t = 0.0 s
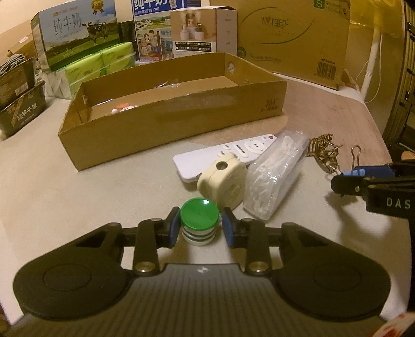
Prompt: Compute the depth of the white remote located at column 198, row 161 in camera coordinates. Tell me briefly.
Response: It's 20.0 cm away.

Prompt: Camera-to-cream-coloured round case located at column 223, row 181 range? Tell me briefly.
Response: Its depth is about 14.9 cm.

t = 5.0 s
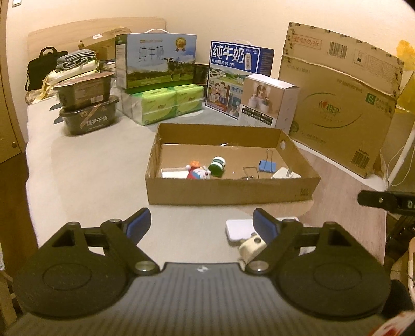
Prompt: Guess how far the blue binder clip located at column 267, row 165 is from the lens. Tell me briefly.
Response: That's 43.3 cm.

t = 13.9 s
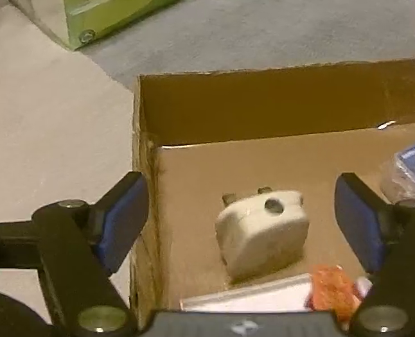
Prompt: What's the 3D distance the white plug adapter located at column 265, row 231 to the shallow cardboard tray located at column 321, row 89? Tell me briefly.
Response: ~11.3 cm

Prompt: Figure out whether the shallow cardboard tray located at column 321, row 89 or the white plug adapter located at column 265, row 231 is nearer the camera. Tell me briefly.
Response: The white plug adapter, it seems.

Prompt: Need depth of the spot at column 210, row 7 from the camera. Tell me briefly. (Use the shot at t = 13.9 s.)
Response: I'd say 42.9 cm.

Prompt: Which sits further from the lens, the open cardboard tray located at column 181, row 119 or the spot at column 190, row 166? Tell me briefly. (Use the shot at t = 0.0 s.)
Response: the open cardboard tray located at column 181, row 119

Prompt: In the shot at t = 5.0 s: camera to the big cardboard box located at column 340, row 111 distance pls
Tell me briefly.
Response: It's roughly 44.4 cm from the lens.

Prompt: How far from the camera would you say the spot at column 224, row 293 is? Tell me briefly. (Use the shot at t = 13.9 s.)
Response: Roughly 24.2 cm.

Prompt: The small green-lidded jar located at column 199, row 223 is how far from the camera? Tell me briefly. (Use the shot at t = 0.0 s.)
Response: Looks like 13.3 cm.

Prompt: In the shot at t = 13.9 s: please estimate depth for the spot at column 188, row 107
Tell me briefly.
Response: I'd estimate 29.0 cm.

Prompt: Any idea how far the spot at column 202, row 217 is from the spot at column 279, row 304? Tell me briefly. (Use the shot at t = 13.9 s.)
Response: approx 7.1 cm

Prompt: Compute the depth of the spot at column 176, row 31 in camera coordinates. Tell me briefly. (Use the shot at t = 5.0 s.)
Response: Its depth is about 151.2 cm.

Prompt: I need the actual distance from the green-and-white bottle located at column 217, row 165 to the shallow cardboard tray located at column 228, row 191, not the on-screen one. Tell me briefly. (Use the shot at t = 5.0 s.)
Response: roughly 8.4 cm

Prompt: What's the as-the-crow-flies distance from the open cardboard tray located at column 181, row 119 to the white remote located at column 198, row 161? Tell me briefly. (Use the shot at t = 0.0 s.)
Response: Just about 6.8 cm.

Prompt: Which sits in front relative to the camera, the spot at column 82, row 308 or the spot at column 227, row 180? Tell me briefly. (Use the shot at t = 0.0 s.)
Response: It's the spot at column 82, row 308.

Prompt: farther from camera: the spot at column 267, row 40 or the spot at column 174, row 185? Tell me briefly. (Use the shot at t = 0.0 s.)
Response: The spot at column 267, row 40 is further away.

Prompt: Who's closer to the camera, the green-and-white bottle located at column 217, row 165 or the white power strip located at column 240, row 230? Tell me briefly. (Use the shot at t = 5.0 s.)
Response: The white power strip, by the look of it.

